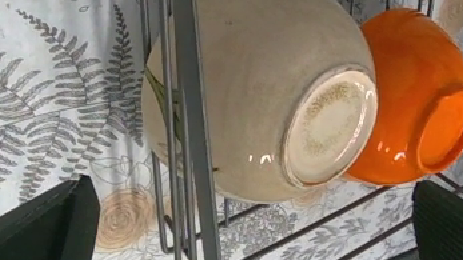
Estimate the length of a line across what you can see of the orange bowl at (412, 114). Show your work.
Actual size ≈ 9.9 cm
Opposite edges: (408, 182), (426, 16)
Size in the image = √((426 − 408)² + (182 − 16)²) = 167 px
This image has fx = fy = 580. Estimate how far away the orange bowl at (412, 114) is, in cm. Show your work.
Distance = focal length × actual size ÷ size in the image = 580 × 9.9 ÷ 167 = 34.4 cm
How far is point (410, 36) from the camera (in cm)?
32.7
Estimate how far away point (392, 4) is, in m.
0.388
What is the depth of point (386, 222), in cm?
50.2
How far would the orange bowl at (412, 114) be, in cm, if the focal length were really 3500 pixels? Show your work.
Distance = focal length × actual size ÷ size in the image = 3500 × 9.9 ÷ 167 = 207.5 cm
